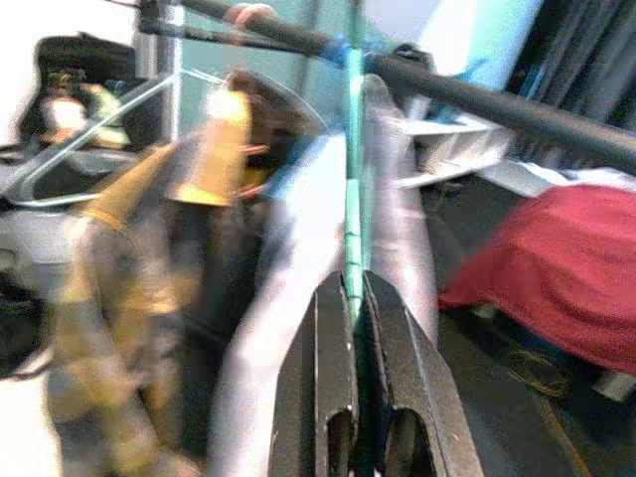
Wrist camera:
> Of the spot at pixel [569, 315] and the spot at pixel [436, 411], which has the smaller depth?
spot at pixel [436, 411]
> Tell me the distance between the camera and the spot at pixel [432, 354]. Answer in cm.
7.6
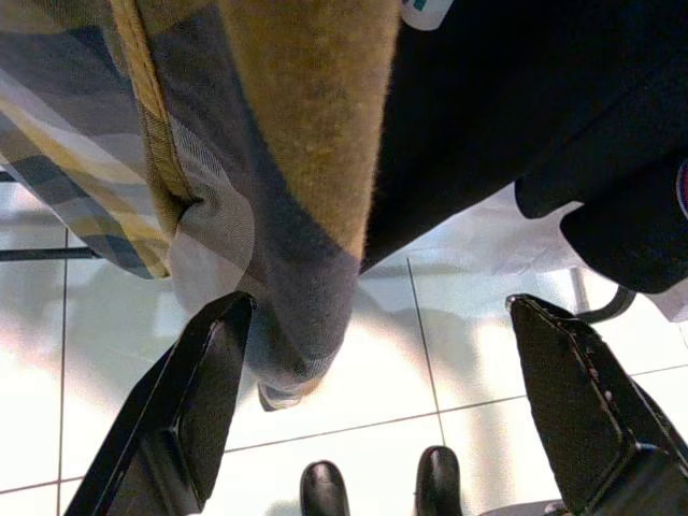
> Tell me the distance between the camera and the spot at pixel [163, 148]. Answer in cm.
12.7
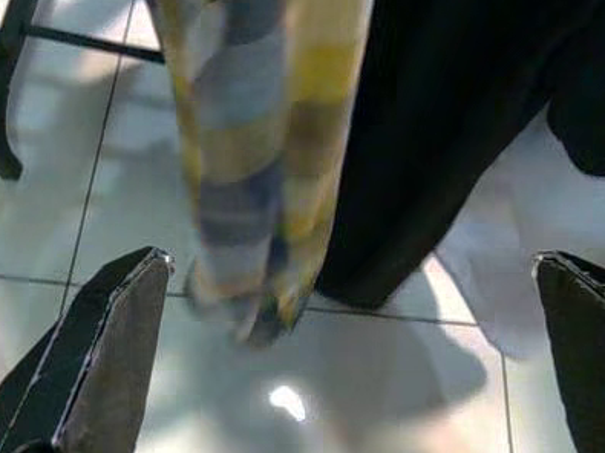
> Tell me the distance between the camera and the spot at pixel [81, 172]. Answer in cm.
81.3
